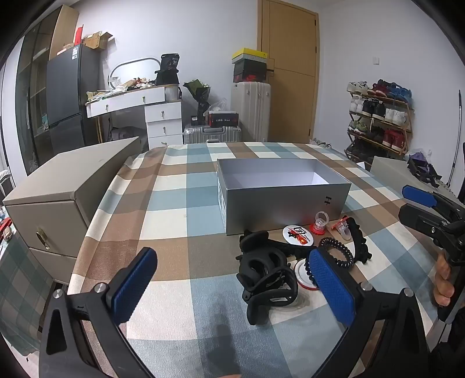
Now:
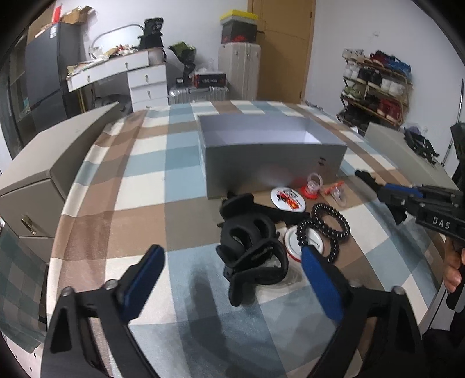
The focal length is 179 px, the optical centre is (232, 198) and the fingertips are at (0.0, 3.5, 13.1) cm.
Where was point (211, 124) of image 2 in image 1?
[230, 168]
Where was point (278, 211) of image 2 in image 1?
[289, 246]
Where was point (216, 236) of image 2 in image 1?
[235, 268]
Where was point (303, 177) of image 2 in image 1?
[311, 216]
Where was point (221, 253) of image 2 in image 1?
[241, 279]
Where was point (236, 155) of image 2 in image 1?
[254, 198]
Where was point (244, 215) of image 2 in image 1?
[260, 249]
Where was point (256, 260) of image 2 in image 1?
[270, 287]
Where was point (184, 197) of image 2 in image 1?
[205, 233]
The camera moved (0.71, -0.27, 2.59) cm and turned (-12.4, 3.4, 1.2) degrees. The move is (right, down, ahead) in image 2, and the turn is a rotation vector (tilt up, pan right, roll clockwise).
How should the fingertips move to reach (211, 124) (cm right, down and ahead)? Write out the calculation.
In image 1: (230, 168)
Lens distortion: small
Without the rotation = (230, 168) rotated by (12.4, -3.4, -1.2) degrees = (218, 126)
Shift in x = 218 - 211 = 7 px, too small to triangulate
Estimated depth ≈ 23.1 cm
Right of the camera ≈ -3.0 cm
Down from the camera ≈ -10.2 cm
Offset = (right, down, depth) - fingertips = (-3.0, -10.2, 23.1) - (0.0, 3.5, 13.1) = (-3.0, -13.7, 10.0) cm
Between the fingers? no
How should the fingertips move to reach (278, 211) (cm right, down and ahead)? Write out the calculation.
In image 1: (289, 246)
Lens distortion: small
Without the rotation = (289, 246) rotated by (12.4, -3.4, -1.2) degrees = (276, 205)
Shift in y = 205 - 211 = -6 px, too small to triangulate
Estimated depth ≈ 17.6 cm
Right of the camera = (x - centre x) · depth / focal length = (278 - 232) · 17.6 / 179 = 4.5 cm
Down from the camera = (y - centre y) · depth / focal length = (211 - 198) · 17.6 / 179 = 1.3 cm
Offset = (right, down, depth) - fingertips = (4.5, 1.3, 17.6) - (0.0, 3.5, 13.1) = (4.5, -2.2, 4.5) cm
Between the fingers? no
